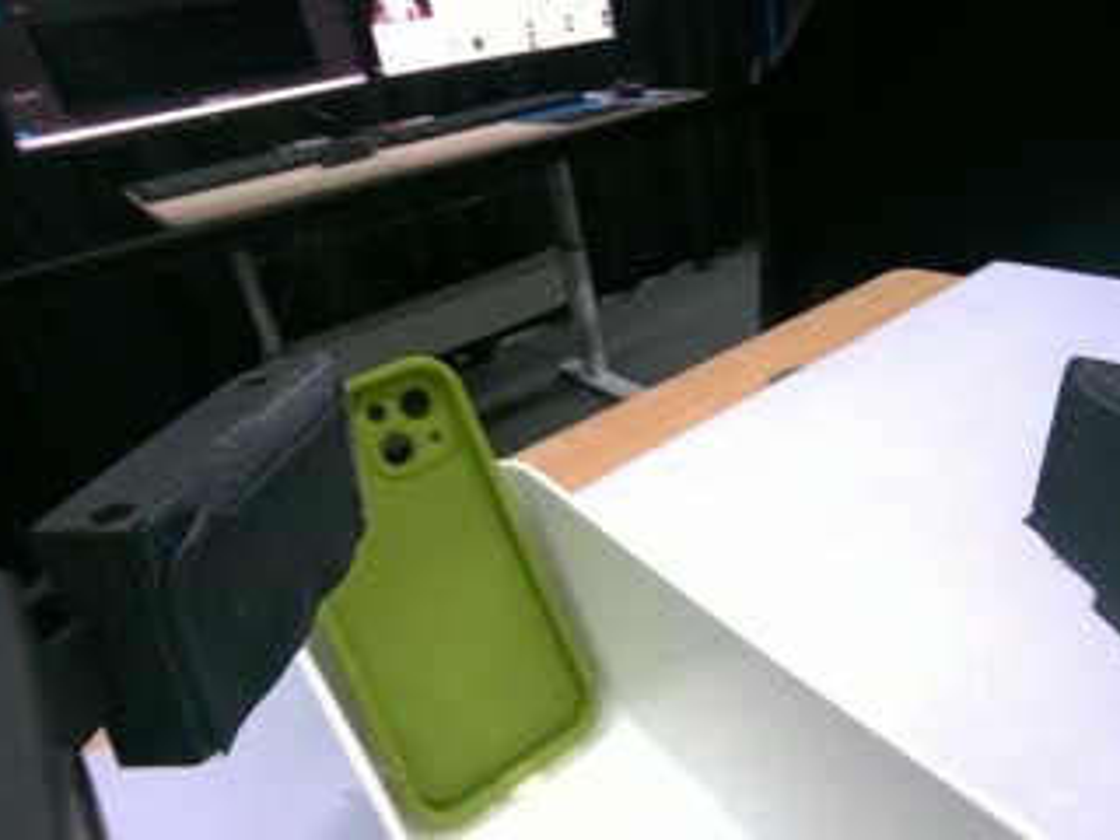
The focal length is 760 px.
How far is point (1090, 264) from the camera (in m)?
1.244
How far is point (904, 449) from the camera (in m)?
0.432
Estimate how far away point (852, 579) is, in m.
0.344
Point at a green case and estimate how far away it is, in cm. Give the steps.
Location: (456, 649)
Opposite edges: (327, 636), (528, 546)
Apparent size = √((528 − 327)² + (636 − 546)²) = 220 px
True size ≈ 7.4 cm
Depth = focal length × true size ÷ apparent size = 760 × 7.4 ÷ 220 = 25.6 cm
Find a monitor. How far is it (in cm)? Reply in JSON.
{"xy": [99, 68], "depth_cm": 126.7}
